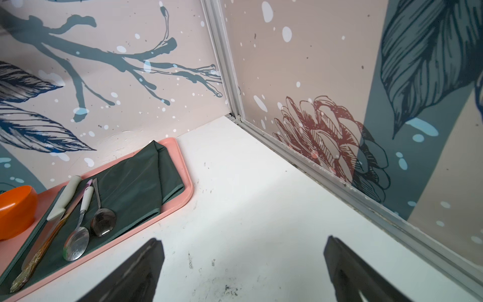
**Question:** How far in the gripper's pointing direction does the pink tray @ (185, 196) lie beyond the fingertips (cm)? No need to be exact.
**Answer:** Around 18 centimeters

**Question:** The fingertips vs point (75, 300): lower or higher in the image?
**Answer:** Higher

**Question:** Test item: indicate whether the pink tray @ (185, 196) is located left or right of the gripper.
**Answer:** Left

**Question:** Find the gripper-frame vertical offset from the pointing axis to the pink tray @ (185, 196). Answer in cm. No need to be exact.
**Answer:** Down 13 centimeters

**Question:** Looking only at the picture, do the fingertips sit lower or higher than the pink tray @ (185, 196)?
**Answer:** Lower

